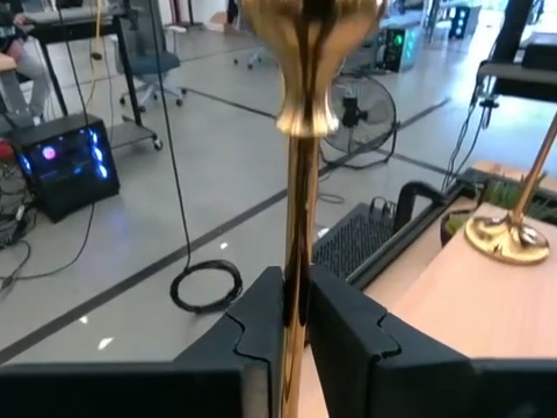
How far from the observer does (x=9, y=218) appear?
2113mm

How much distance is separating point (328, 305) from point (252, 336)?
23 millimetres

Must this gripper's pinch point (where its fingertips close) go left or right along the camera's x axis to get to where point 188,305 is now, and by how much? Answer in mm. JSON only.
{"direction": "left", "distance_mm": 359}

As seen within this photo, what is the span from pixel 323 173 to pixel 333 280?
2.489m

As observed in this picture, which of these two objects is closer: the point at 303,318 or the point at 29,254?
the point at 303,318

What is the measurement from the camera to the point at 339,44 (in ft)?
0.242

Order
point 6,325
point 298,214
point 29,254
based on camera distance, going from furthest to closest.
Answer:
point 29,254 → point 6,325 → point 298,214

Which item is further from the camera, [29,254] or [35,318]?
[29,254]

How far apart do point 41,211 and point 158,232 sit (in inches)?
32.06

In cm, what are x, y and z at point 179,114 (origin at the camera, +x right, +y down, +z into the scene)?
(-94.1, -89.3, 350.7)

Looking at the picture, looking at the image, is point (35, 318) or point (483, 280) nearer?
point (483, 280)

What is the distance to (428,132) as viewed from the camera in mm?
3087

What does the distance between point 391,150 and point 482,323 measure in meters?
2.688

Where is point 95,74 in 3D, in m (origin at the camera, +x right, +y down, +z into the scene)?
(-1.632, -1.196, 3.252)

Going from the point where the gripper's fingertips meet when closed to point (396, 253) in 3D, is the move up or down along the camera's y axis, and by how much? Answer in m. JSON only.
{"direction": "down", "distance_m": 0.043}

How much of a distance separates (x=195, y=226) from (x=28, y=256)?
86.6 centimetres

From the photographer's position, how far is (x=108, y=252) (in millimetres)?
1866

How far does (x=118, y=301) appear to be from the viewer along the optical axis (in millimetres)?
1592

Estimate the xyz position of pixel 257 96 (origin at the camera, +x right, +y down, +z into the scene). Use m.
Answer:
(-0.227, -1.156, 3.886)

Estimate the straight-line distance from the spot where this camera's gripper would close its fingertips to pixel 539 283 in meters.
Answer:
0.287

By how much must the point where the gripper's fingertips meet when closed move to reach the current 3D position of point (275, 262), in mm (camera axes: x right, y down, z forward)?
(-20, 238, 1691)

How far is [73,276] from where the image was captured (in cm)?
172.2

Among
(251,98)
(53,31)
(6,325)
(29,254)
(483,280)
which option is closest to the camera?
(483,280)

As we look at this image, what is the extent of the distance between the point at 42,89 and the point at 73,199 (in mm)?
1053

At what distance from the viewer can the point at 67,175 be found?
2.117 metres

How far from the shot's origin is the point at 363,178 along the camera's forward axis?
8.171 ft

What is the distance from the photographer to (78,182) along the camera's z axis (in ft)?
7.126
